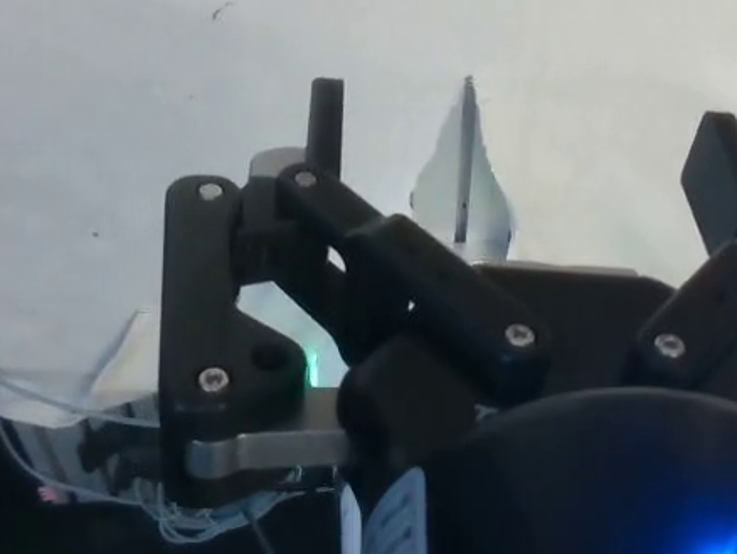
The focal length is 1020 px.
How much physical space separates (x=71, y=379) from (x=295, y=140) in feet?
1.072

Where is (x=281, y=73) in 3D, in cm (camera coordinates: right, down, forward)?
(-5.3, -12.5, 62.6)

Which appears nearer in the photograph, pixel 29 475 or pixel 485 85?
pixel 485 85

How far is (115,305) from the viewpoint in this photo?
0.791 metres

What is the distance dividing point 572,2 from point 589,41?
0.031m

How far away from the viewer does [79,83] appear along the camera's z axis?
0.629 meters

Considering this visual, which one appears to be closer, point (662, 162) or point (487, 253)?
point (662, 162)

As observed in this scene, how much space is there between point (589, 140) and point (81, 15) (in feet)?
1.076

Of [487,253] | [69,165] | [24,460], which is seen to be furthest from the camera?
[24,460]

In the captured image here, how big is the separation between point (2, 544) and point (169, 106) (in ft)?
1.940

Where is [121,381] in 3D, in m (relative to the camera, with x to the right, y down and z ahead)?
(-0.200, 0.085, 0.843)

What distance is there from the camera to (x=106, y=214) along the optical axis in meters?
0.716

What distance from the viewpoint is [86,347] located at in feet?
2.724

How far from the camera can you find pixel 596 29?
0.609 m

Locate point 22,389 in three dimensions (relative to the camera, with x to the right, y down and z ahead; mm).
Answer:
(-288, 94, 867)

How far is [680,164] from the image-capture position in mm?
694

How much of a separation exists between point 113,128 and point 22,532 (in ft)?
1.807

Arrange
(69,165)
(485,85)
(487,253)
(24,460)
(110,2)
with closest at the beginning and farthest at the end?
1. (110,2)
2. (485,85)
3. (69,165)
4. (487,253)
5. (24,460)

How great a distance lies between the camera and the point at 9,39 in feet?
1.981

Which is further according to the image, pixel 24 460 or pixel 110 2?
pixel 24 460

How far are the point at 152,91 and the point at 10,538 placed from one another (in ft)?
1.952

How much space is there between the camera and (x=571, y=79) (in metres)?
0.637

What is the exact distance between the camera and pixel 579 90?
64.3 centimetres
